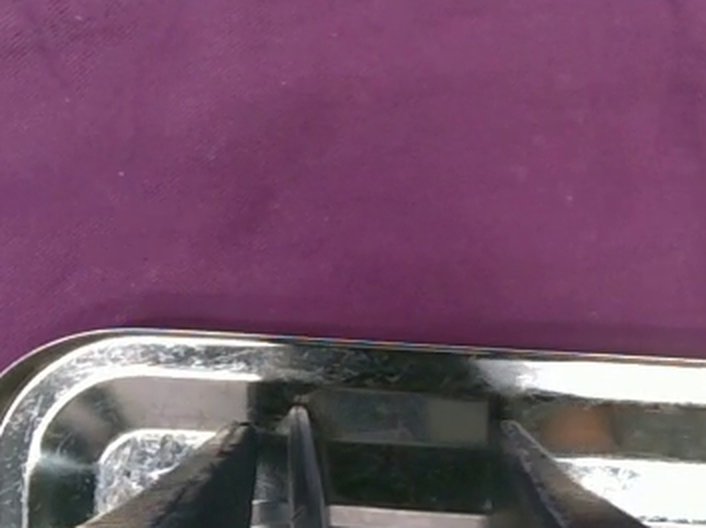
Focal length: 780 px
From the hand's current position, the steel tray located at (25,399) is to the left.
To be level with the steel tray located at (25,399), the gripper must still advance 0.8 cm.
